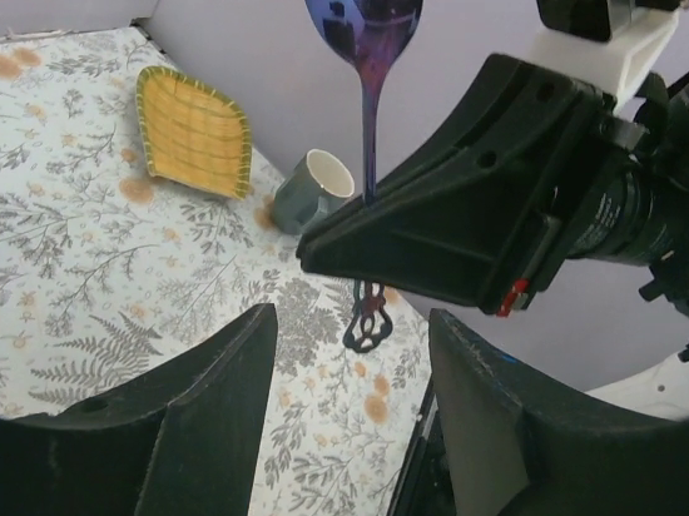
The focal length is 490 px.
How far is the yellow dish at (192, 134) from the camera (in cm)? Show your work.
True size: about 16.4 cm
Edges: (136, 114), (251, 149)
Apparent size = sqrt((251 - 136)^2 + (149 - 114)^2) = 120 px
Depth = focal length * true size / apparent size = 490 * 16.4 / 120 = 67.0 cm
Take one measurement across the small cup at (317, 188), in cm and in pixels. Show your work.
True size: about 12.9 cm
Edges: (283, 231), (340, 161)
Apparent size = sqrt((340 - 283)^2 + (231 - 161)^2) = 90 px
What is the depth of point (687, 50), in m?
0.56
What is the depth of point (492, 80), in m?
0.21
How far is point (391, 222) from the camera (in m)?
0.19
